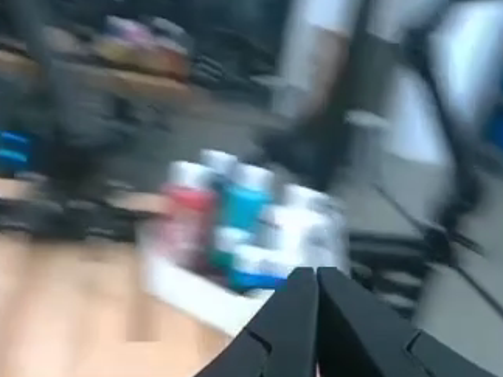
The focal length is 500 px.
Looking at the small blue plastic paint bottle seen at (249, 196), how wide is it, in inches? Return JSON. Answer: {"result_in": 2.1}
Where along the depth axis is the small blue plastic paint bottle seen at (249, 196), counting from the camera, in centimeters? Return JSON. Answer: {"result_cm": 59.3}
